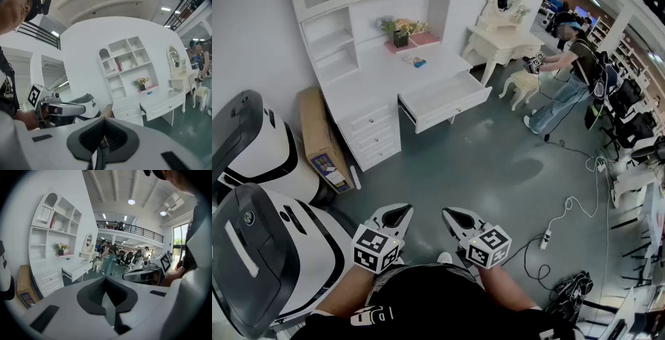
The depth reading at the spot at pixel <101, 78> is 4.7 feet.
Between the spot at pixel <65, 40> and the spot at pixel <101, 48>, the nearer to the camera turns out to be the spot at pixel <101, 48>.
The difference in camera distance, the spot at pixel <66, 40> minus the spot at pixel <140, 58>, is 1.3 feet.
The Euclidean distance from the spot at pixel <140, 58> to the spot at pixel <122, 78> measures 2.2 feet.
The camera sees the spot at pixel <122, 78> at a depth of 4.4 feet.
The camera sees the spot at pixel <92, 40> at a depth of 4.7 feet.
